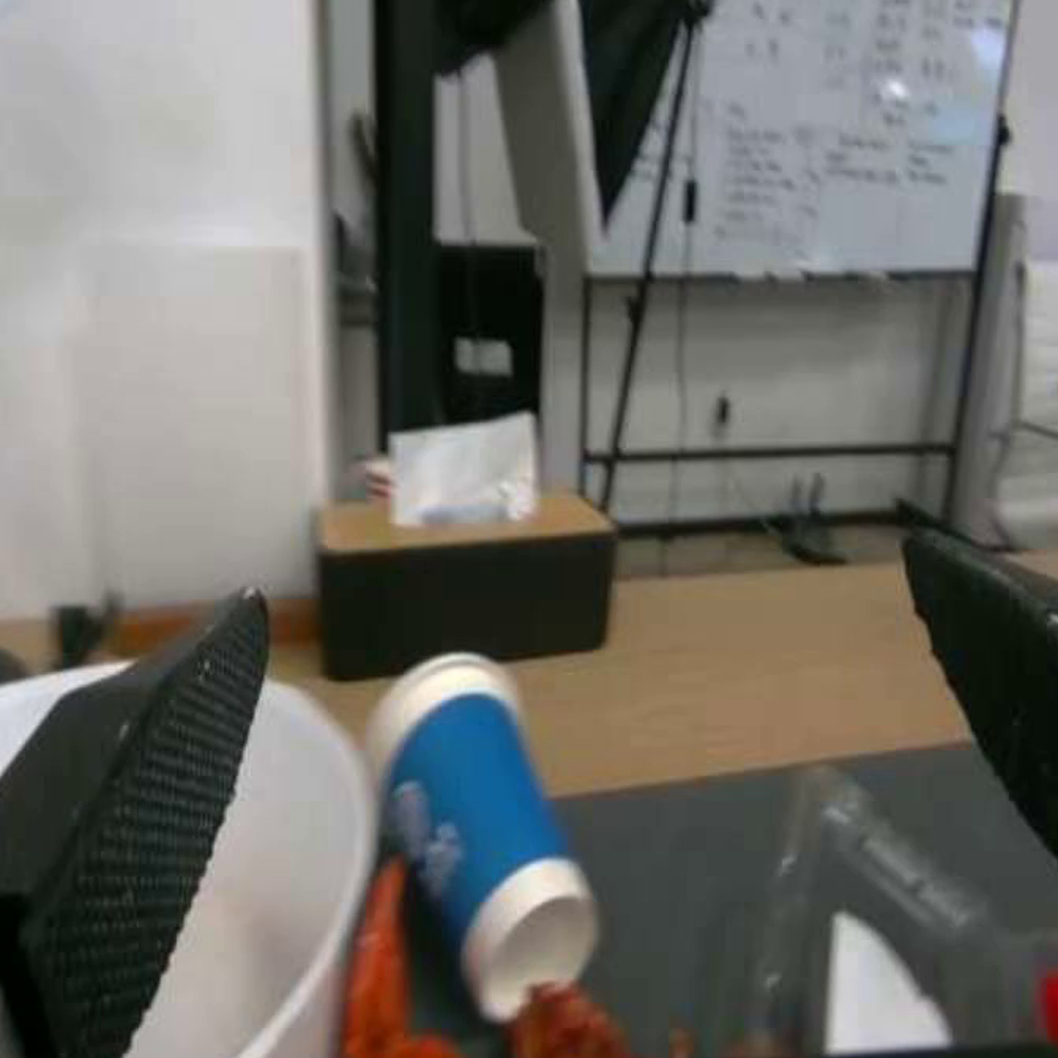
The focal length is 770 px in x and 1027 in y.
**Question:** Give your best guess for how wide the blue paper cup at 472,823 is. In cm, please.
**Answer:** 6.4

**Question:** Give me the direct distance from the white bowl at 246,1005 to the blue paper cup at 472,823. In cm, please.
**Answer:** 10.2

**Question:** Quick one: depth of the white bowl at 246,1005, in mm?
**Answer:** 299

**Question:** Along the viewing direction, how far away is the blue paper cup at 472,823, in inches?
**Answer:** 12.8

